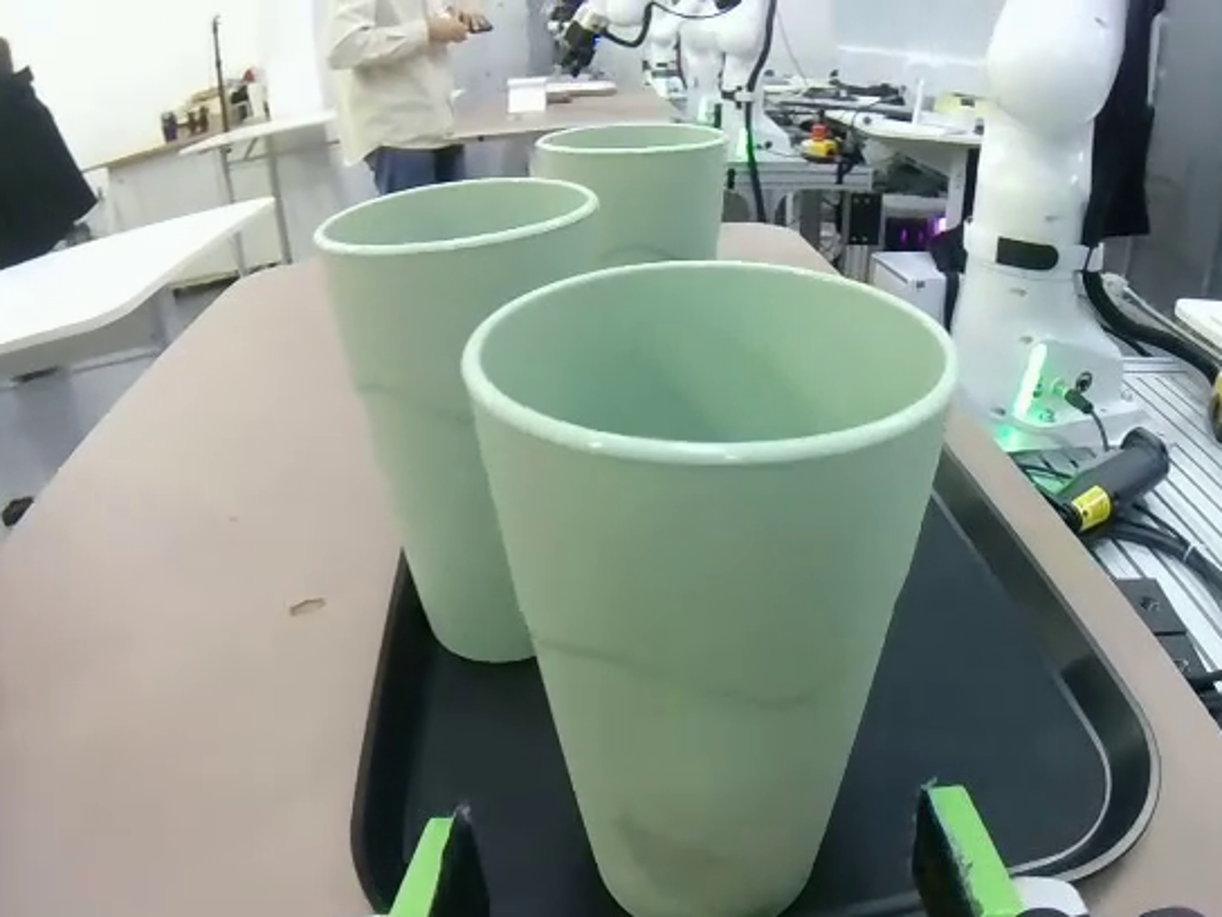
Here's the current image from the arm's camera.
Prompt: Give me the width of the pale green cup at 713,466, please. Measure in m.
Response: About 0.070 meters.

